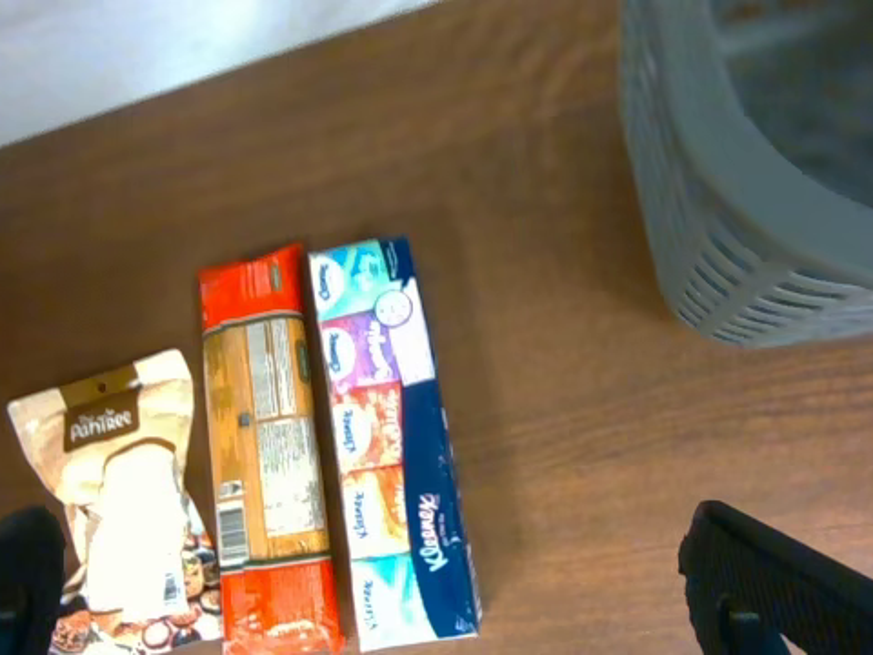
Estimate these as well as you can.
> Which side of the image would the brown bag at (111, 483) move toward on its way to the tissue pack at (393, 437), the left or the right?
Right
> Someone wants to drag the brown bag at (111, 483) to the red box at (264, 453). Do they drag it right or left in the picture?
Right
